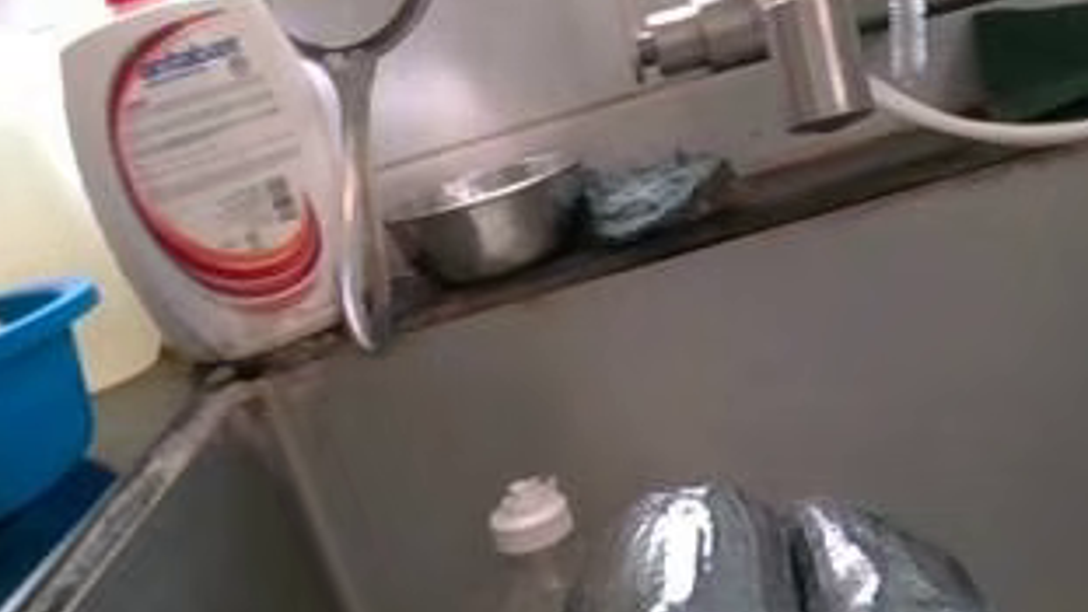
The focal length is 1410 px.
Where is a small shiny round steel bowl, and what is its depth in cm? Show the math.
Position in the image: (491, 225)
Edge pixels: (407, 247), (575, 200)
Apparent size = sqrt((575 - 407)^2 + (247 - 200)^2) = 174 px
Real size: about 6.9 cm
Depth = focal length * real size / apparent size = 1410 * 6.9 / 174 = 55.9 cm
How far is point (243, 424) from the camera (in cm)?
53.9
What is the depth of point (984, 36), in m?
0.581
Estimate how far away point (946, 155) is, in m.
0.553
